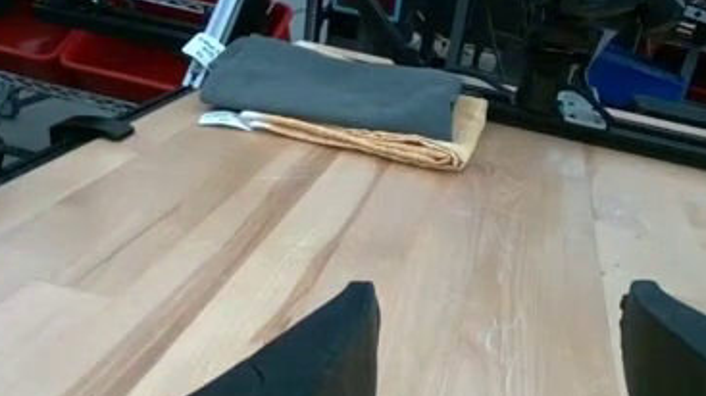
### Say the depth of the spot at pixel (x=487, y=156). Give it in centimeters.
62.3 cm.

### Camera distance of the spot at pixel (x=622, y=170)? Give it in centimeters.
64.2 cm.

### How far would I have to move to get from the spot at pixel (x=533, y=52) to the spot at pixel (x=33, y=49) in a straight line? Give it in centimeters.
183.4 cm.

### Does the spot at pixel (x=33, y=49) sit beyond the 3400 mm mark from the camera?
Nope.

